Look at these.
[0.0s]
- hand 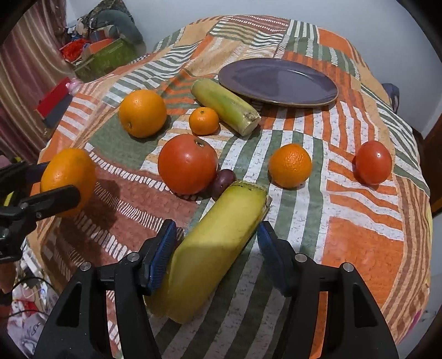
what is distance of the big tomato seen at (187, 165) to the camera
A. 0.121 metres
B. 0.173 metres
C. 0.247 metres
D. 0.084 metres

A

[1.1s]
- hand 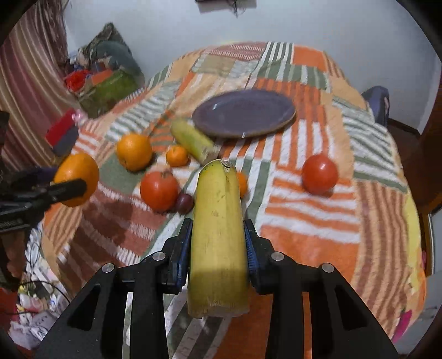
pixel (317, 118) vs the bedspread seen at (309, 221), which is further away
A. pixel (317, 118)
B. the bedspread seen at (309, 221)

A

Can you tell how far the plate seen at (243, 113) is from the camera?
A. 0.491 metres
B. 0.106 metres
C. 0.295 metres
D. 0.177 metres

C

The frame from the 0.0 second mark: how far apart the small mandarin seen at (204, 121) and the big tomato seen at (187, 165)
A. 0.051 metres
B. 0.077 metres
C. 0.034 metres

B

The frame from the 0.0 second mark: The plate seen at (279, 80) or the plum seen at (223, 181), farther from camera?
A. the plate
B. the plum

A

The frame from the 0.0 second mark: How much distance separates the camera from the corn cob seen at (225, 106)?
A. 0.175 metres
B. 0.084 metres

A

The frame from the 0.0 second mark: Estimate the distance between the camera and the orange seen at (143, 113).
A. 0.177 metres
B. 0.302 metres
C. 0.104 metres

A

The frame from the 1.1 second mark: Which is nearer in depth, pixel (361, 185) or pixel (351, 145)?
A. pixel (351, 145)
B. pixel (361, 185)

B

